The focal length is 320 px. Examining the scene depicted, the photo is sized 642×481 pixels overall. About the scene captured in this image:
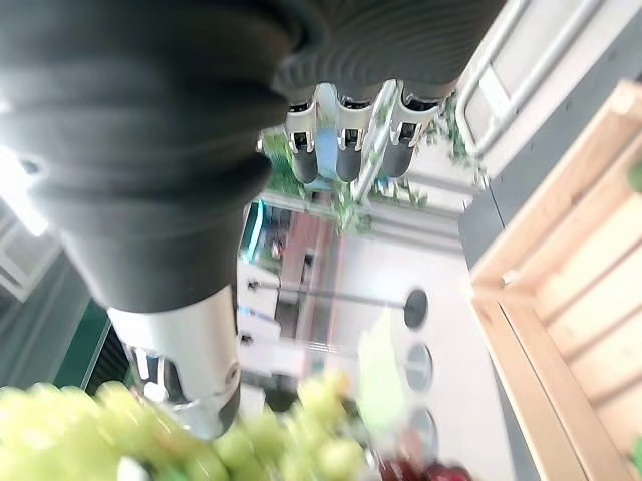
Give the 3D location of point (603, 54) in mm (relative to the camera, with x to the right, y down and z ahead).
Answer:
(510, -347, 527)

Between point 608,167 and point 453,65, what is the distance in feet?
1.388

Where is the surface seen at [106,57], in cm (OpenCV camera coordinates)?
(-2.7, -2.7, 4.2)

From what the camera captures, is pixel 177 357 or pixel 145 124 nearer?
pixel 145 124

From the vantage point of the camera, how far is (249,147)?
2.42 inches

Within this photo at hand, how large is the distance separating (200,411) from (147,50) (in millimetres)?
88

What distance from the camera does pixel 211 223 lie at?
0.063 metres

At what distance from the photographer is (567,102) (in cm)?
58.7

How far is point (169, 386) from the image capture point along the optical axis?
0.083 m

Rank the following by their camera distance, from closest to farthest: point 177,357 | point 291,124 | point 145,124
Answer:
point 145,124 < point 177,357 < point 291,124

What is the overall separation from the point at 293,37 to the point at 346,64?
0.83 inches

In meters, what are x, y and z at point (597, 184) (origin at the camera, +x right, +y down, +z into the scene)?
(0.344, -0.085, 0.370)

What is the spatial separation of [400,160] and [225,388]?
0.470 feet

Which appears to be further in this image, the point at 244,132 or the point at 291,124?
the point at 291,124

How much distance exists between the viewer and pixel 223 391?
0.311ft

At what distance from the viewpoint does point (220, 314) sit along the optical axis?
8.3cm

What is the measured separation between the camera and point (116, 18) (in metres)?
0.039

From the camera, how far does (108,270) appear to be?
6.3 cm

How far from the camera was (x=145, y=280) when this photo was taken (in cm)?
6.4

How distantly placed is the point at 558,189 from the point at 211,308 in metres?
0.451

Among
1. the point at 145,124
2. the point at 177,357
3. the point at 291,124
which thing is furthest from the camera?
the point at 291,124

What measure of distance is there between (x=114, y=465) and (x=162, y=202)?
16.2 centimetres
